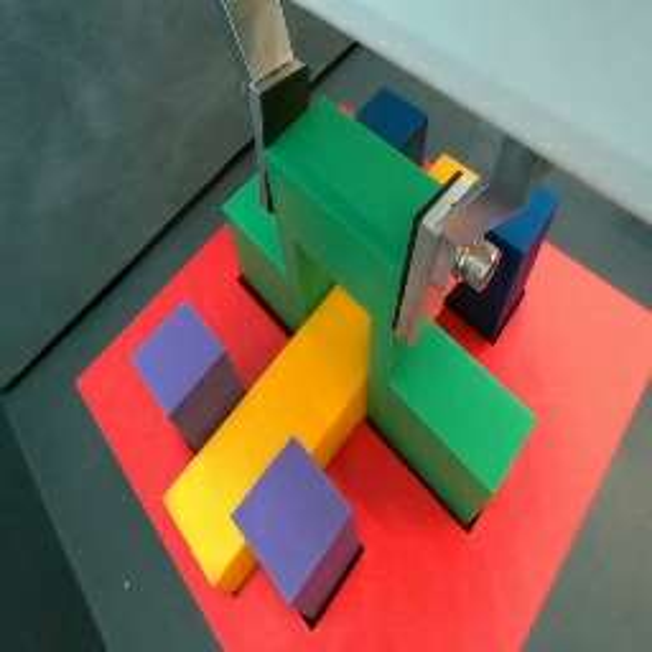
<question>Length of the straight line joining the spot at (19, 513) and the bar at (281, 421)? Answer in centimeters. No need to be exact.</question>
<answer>19</answer>
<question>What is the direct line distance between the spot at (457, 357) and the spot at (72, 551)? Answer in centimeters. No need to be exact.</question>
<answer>24</answer>
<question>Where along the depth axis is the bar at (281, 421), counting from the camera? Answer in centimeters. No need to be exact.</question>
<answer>17</answer>
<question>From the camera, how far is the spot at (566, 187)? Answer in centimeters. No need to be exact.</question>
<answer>31</answer>
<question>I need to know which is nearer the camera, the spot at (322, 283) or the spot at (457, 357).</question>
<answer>spot at (457, 357)</answer>
